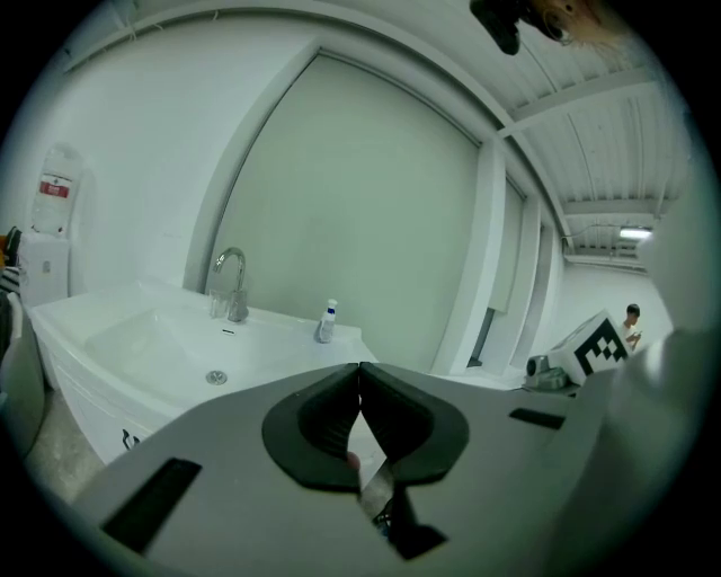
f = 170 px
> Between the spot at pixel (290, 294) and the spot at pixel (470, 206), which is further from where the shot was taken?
The spot at pixel (470, 206)
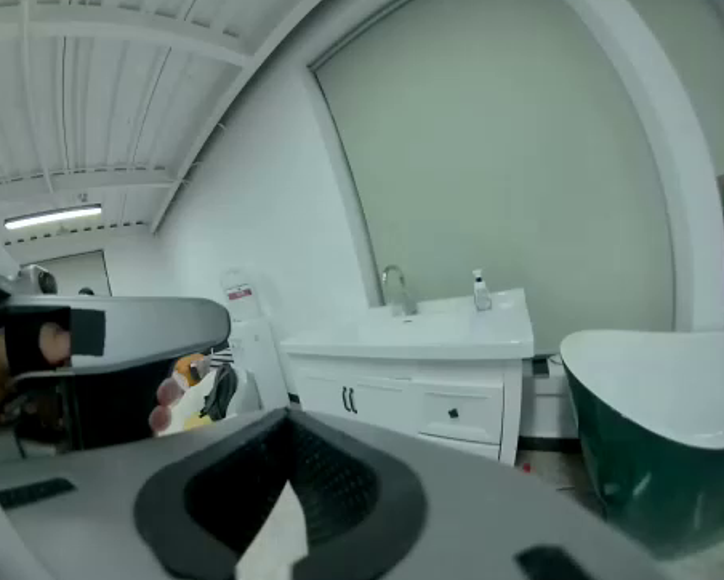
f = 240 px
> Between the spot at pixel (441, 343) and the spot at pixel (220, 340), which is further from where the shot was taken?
The spot at pixel (441, 343)
